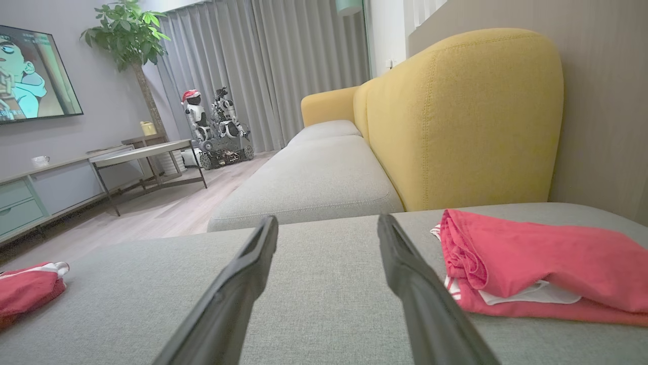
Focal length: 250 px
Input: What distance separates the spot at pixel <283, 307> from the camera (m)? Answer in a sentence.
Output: In this image, the depth of the spot at pixel <283, 307> is roughly 0.272 metres.
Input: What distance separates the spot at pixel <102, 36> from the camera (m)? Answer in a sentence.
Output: In this image, the depth of the spot at pixel <102, 36> is roughly 2.521 metres.
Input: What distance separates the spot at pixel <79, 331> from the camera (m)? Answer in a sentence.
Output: In this image, the depth of the spot at pixel <79, 331> is roughly 0.290 metres.
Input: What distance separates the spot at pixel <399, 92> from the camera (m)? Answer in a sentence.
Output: In this image, the depth of the spot at pixel <399, 92> is roughly 0.645 metres.
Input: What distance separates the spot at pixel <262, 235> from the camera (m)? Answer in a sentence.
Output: In this image, the depth of the spot at pixel <262, 235> is roughly 0.095 metres.
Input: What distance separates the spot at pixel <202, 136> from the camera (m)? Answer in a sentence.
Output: In this image, the depth of the spot at pixel <202, 136> is roughly 3.448 metres.
